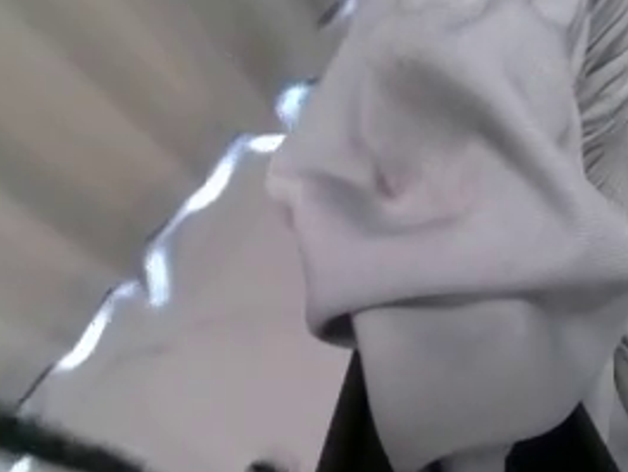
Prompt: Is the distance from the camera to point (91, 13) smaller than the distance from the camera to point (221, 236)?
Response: Yep

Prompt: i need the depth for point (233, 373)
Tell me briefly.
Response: About 1.35 m.

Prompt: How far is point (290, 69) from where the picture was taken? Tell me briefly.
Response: Approximately 1.56 m.

